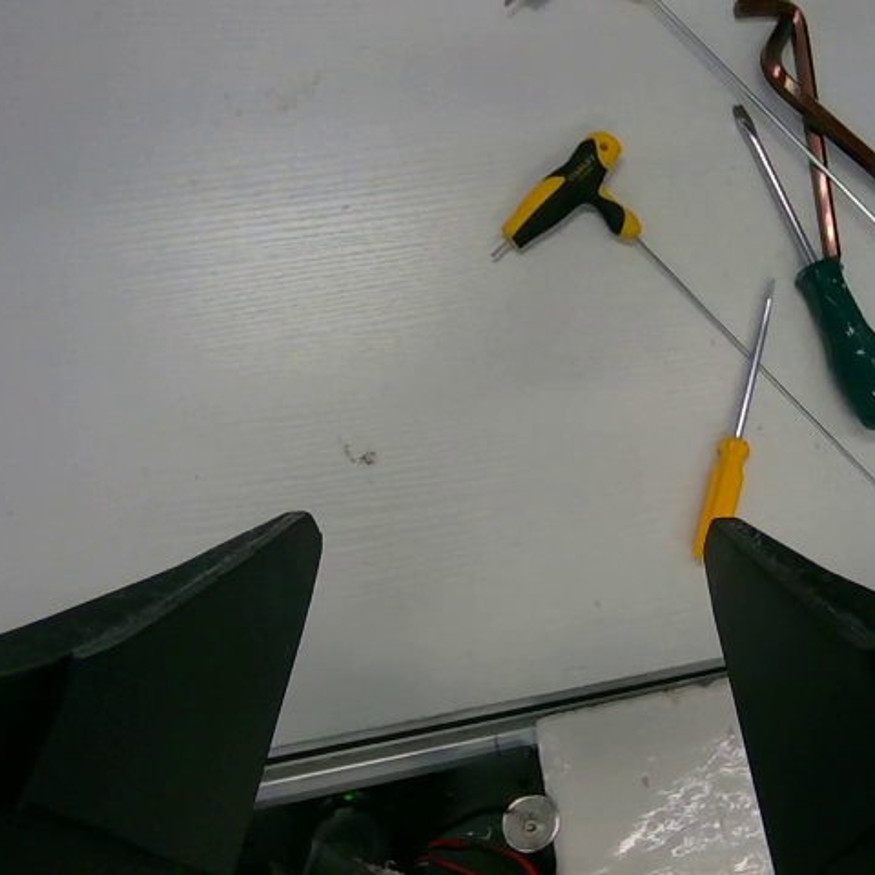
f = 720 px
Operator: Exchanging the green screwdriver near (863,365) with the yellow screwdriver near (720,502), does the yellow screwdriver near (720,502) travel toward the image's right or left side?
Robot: right
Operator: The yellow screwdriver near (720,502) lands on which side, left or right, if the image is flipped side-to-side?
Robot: left
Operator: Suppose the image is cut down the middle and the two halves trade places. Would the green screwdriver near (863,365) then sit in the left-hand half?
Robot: yes
